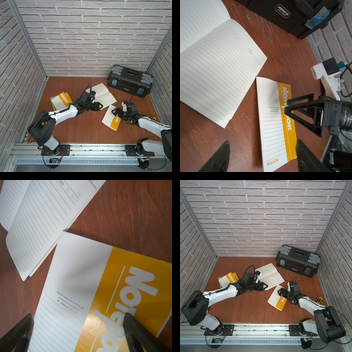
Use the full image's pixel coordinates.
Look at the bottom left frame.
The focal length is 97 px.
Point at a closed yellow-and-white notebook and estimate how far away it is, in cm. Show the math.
Pixel: (95, 276)
Endpoints: (42, 290), (163, 326)
Size in pixels = sqrt((163 - 42)^2 + (326 - 290)^2) = 126 px
Physical size ≈ 16.0 cm
Depth = focal length * physical size / size in pixels = 97 * 16.0 / 126 = 12.3 cm
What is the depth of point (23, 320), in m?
0.083
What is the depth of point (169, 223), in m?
0.078
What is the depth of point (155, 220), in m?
0.083
